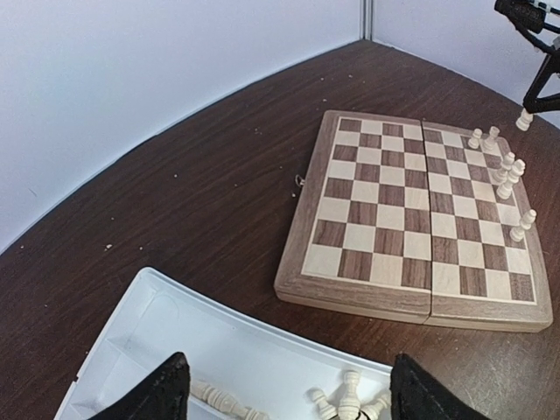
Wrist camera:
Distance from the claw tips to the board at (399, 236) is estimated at 22cm.
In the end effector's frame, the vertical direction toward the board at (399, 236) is down.
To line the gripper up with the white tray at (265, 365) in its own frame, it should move 2cm to the left and 13cm down.
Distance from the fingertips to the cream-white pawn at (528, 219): 28cm.
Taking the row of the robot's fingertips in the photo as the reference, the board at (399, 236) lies above it.
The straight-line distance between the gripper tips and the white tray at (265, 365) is 16cm.
